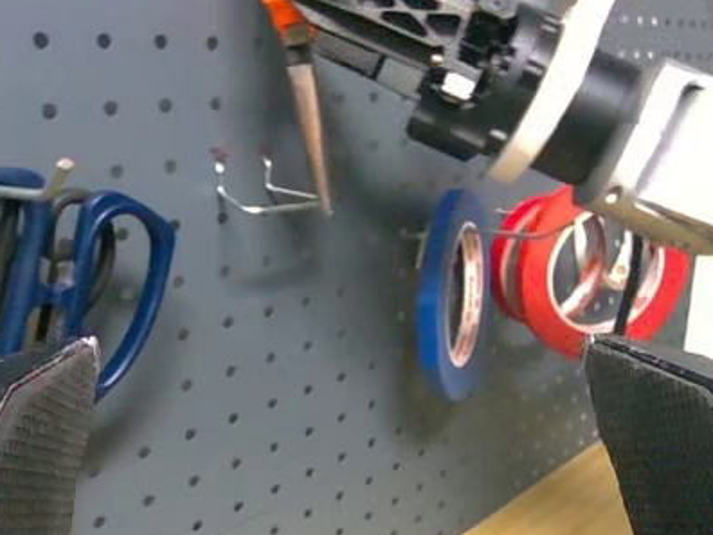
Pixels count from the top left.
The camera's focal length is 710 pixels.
The bare metal hook located at (254, 209) sits 0.307m from the camera.
The spot at pixel (487, 56) sits 0.252m from the camera.
The spot at pixel (632, 476) sits 0.096m from the camera.
The spot at pixel (317, 145) sits 0.295m from the camera.
The spot at pixel (17, 386) sits 0.075m from the camera.
